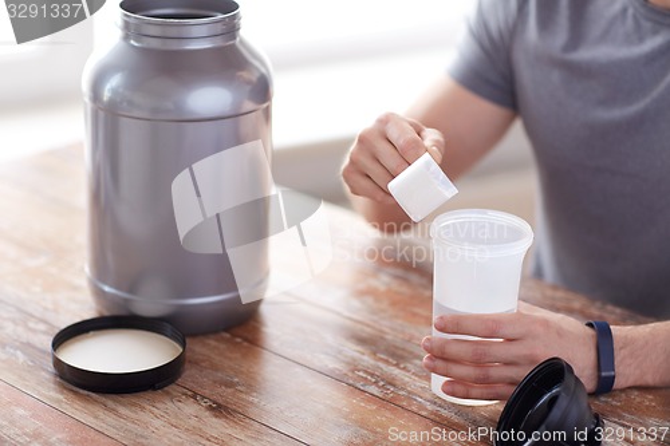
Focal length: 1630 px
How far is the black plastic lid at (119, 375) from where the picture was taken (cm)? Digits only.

145.3

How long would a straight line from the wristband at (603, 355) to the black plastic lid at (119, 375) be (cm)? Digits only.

44.1

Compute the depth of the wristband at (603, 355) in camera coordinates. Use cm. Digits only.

149.5

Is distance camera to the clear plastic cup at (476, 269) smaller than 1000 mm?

No

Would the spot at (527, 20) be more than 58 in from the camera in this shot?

Yes

